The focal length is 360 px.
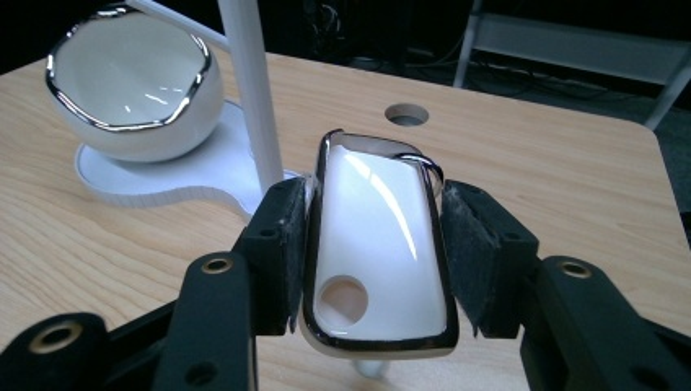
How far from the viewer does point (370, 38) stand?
196.9 centimetres

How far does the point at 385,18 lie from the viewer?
1.676 meters

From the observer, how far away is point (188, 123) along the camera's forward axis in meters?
0.289

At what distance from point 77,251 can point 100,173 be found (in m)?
0.080

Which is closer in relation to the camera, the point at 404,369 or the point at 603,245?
the point at 404,369

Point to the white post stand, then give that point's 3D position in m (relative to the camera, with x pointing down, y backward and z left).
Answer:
[248, 98], at (-0.054, -0.200, 0.054)

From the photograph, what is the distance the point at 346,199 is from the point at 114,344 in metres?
0.056

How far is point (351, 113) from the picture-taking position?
41.0 centimetres

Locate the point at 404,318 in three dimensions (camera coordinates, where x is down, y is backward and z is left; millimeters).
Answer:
(26, -75, -13)

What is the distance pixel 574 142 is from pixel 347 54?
5.807 ft

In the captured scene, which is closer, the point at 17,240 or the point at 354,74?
the point at 17,240

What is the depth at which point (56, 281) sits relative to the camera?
0.829 ft

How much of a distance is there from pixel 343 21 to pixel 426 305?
200.1 centimetres

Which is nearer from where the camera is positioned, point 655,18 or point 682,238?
point 682,238

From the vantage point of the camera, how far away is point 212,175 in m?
0.313

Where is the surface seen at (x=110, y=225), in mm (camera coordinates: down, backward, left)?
(25, -290, 194)

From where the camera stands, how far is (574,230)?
27.8 centimetres

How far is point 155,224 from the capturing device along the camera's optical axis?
0.290m
